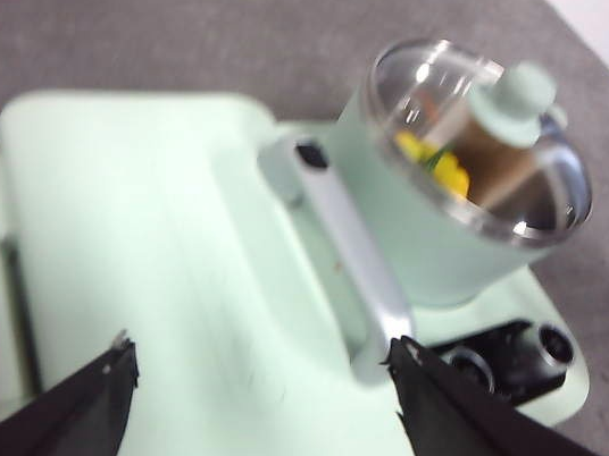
L/R offset to the grill cover at column 156, row 277 from the tips? Tell me briefly. -> Best guess: 53 millimetres to the left.
If the hand keeps moving straight where it points, how far until the fingertips are level with the grill cover at column 156, row 277? Tell me briefly. -> Looks like 117 millimetres.
